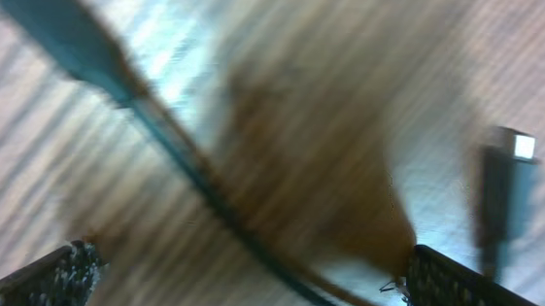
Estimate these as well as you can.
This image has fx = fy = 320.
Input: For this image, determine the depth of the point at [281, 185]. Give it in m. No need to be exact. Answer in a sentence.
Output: The point at [281, 185] appears at a camera distance of 0.09 m.
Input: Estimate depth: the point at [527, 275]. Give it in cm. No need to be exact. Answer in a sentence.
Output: The range from the camera to the point at [527, 275] is 10 cm.
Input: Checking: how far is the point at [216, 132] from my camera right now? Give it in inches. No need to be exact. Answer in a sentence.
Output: Along the camera's viewing axis, the point at [216, 132] is 3 in out.
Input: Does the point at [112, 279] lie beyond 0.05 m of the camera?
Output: yep
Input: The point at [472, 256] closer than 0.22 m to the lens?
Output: yep
